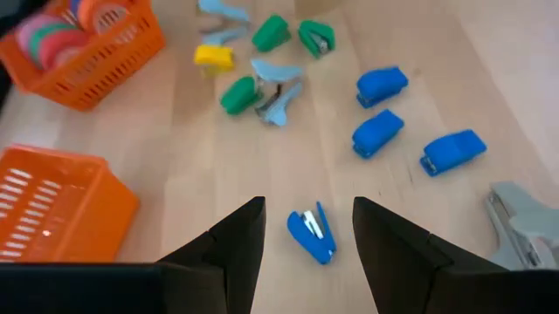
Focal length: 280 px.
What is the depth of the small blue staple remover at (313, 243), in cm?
18.3
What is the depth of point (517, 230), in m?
0.144
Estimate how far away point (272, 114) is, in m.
0.246
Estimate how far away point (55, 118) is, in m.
0.325
